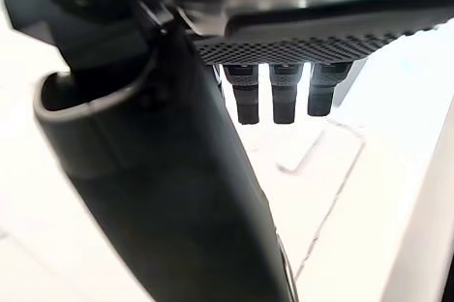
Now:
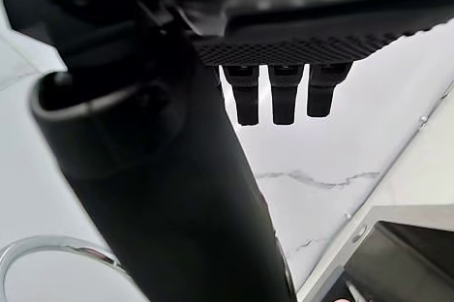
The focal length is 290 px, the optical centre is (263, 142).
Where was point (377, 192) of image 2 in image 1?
out of view
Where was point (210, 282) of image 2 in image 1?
on the gripper
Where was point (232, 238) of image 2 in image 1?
on the gripper
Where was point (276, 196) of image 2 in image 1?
out of view
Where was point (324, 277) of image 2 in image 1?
out of view
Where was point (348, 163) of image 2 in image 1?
hidden
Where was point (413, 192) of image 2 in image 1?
out of view
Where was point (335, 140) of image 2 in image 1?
hidden
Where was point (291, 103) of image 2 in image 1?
on the gripper
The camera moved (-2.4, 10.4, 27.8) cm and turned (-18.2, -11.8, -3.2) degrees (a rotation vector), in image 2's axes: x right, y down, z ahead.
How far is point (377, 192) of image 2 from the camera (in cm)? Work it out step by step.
Match in image 1: out of view, so can't triangulate
Depth ≈ 50.2 cm
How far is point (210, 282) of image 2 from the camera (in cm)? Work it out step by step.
Match in image 1: it moves with the camera, so can't triangulate
Depth ≈ 7.2 cm
